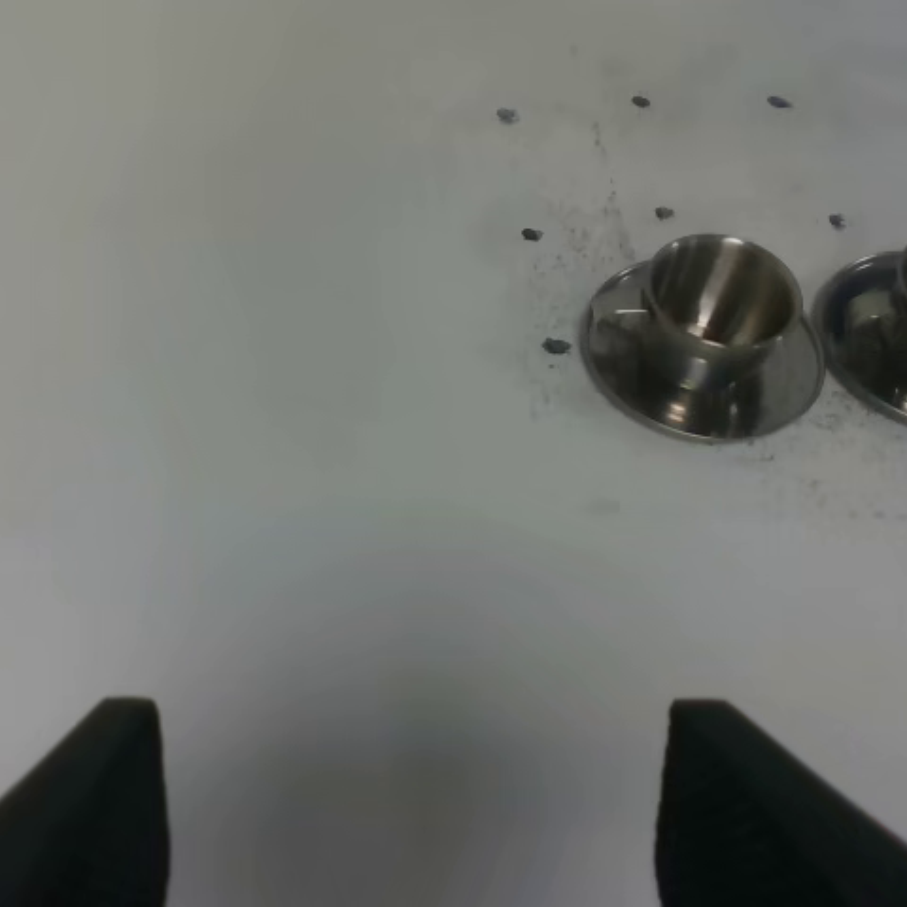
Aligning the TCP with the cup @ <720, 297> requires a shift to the right.
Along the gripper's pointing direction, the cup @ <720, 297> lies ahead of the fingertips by 0.336 m.
